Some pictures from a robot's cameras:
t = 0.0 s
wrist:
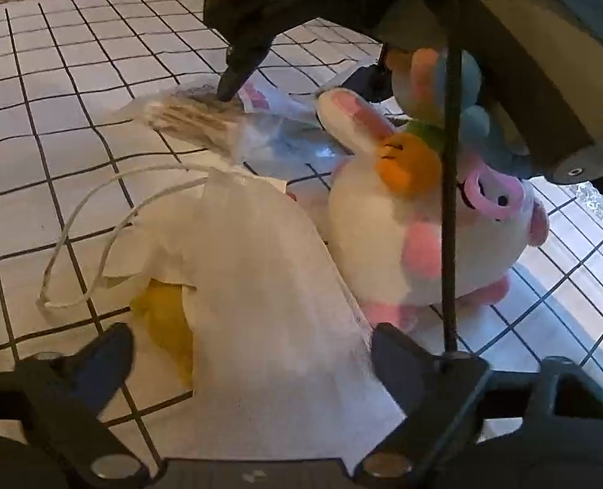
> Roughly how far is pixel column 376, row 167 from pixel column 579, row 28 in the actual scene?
9.3 centimetres
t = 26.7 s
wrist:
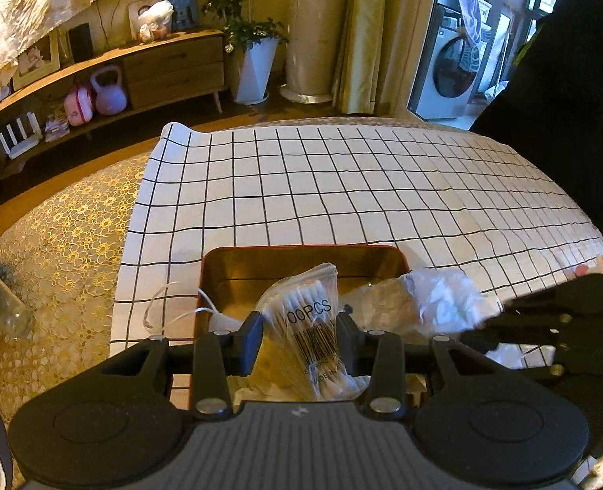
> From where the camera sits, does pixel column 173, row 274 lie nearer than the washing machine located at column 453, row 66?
yes
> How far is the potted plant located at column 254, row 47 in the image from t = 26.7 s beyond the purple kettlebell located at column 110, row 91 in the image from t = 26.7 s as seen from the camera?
18.7 centimetres
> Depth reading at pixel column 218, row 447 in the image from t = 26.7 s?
4.3 centimetres
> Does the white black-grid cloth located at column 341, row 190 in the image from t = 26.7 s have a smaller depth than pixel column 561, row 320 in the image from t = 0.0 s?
no
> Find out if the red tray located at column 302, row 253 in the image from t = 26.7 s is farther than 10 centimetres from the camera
yes
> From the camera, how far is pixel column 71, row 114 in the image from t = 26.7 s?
102.6 centimetres
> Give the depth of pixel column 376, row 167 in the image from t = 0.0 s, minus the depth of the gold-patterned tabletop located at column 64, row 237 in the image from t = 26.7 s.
-14.4 centimetres
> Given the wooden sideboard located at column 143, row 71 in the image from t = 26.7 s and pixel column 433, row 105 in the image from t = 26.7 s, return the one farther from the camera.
pixel column 433, row 105 in the image from t = 26.7 s
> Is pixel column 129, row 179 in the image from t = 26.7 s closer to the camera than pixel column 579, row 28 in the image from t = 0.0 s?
no
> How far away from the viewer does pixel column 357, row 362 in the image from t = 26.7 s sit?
10.4 centimetres
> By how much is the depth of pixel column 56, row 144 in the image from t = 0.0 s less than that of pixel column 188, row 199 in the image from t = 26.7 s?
13.0 centimetres
